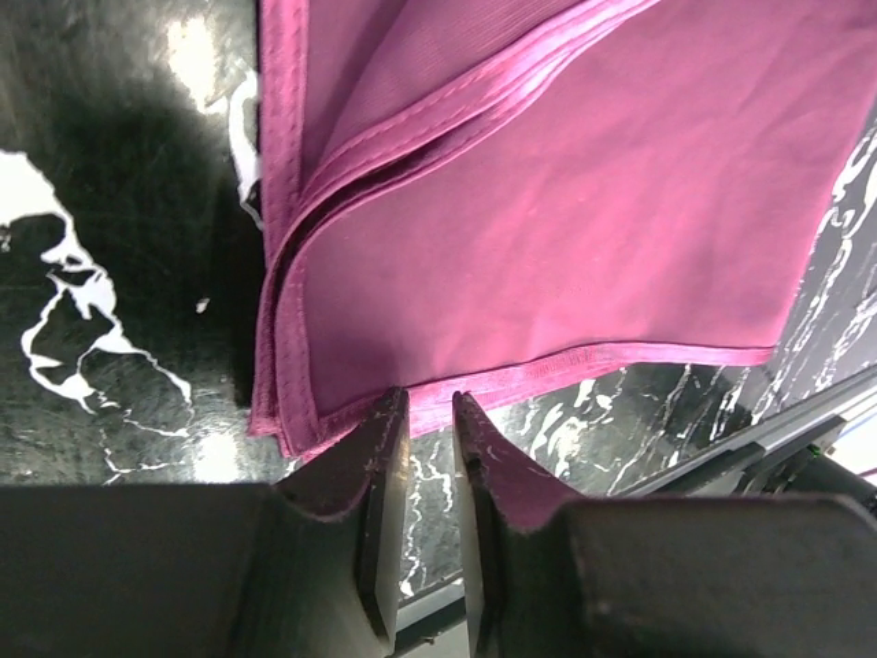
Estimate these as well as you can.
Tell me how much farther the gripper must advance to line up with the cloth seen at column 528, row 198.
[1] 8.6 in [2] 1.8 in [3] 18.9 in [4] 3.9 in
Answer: 2
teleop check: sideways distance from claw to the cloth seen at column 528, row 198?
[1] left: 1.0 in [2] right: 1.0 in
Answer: 2
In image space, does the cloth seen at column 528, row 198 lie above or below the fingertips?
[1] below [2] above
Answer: 2
